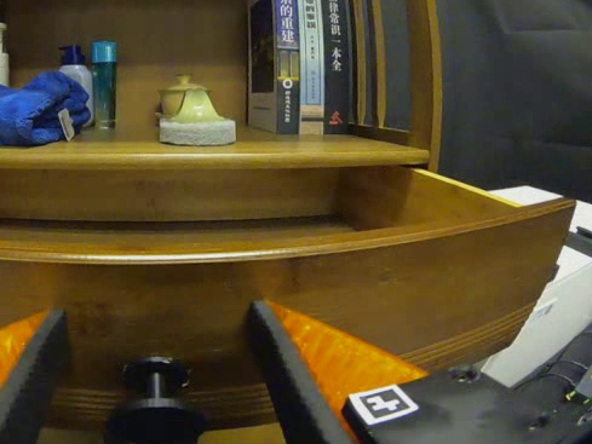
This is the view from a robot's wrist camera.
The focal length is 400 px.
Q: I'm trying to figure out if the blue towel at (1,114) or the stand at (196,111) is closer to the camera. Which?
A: The blue towel.
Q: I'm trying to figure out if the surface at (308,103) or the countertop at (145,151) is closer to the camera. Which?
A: The countertop at (145,151).
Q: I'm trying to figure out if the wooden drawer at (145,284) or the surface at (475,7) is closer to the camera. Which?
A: The wooden drawer at (145,284).
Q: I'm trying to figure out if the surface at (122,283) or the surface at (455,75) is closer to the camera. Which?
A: The surface at (122,283).
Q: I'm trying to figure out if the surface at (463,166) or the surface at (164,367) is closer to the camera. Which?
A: The surface at (164,367).
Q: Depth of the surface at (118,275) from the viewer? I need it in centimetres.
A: 13.5 cm.
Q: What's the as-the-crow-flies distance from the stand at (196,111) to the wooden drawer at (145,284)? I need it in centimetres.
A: 27.5 cm.
